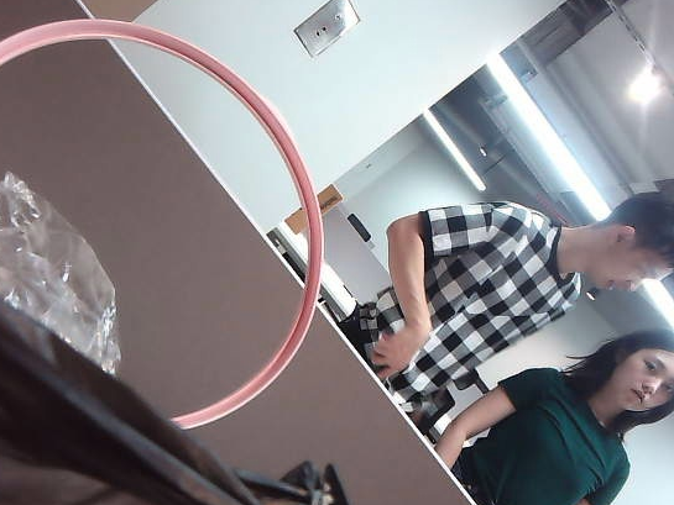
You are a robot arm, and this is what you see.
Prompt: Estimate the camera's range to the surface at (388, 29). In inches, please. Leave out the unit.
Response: 79.2

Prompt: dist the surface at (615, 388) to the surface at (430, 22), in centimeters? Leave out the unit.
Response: 139.9

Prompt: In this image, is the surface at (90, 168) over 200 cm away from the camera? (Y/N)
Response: N

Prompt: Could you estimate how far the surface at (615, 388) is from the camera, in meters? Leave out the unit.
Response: 1.454

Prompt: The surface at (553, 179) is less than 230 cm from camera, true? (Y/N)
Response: N

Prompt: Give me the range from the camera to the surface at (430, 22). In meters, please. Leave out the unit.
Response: 2.058

